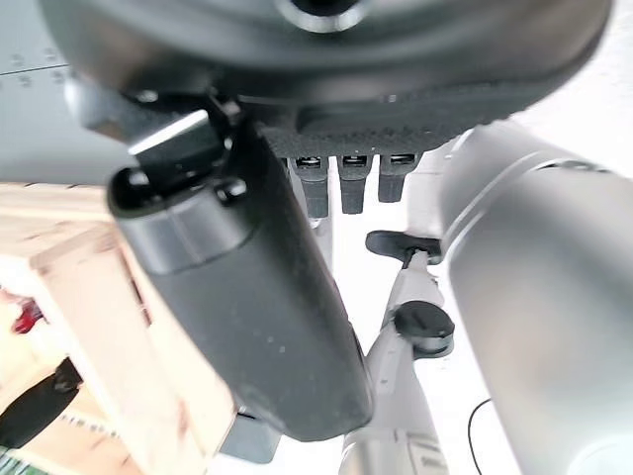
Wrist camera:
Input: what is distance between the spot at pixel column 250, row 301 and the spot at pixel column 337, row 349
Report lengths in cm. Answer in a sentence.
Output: That's roughly 2.9 cm.
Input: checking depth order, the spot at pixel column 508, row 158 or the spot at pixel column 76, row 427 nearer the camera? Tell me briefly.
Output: Looks like the spot at pixel column 508, row 158.
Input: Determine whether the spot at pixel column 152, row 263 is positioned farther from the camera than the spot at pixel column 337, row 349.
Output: no
